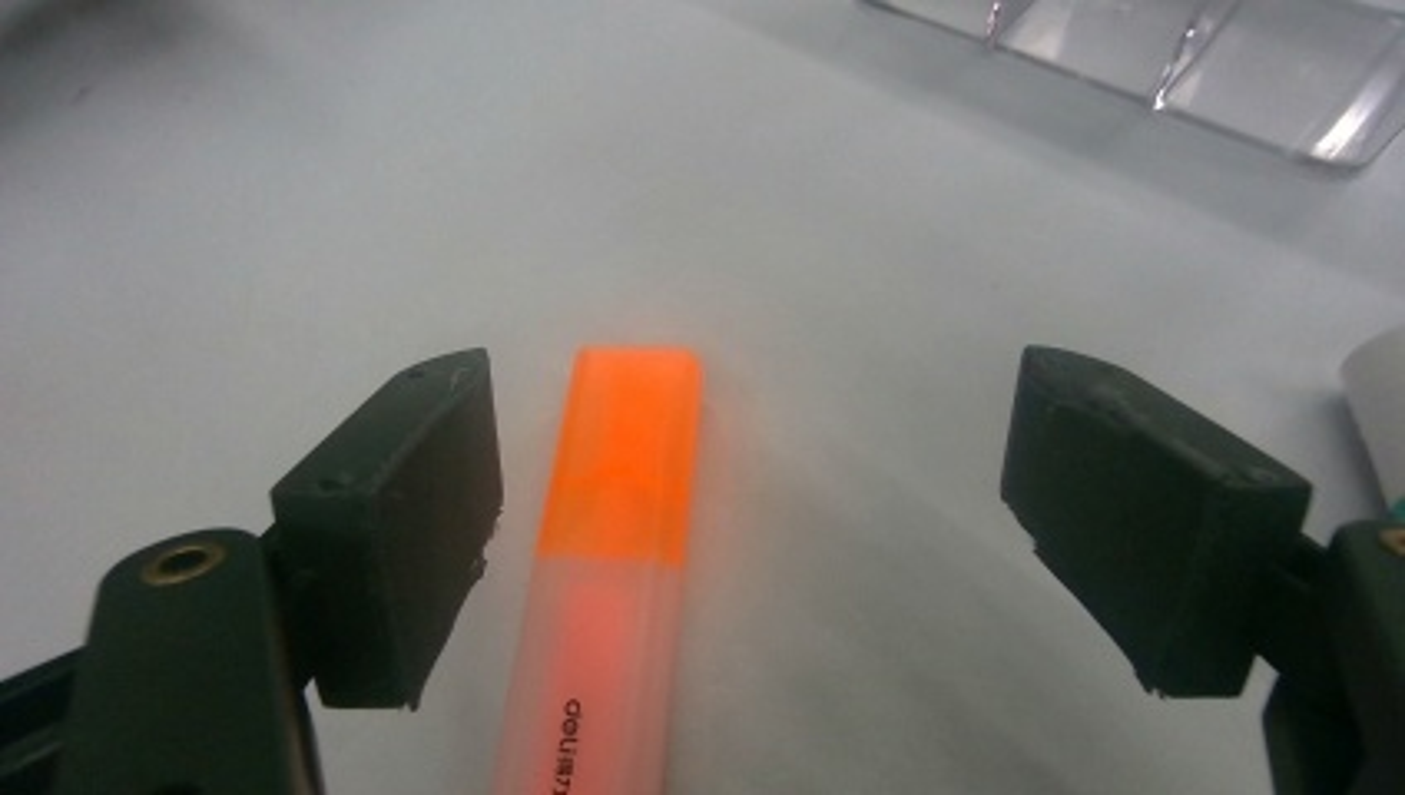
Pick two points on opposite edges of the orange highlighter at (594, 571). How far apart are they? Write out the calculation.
True span ~ 2.3 cm
Endpoints: (535, 565), (680, 581)
Span in the image = sqrt((680 - 535)**2 + (581 - 565)**2) = 146 px
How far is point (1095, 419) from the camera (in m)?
0.081
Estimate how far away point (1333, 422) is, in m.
0.126
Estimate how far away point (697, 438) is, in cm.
13.8
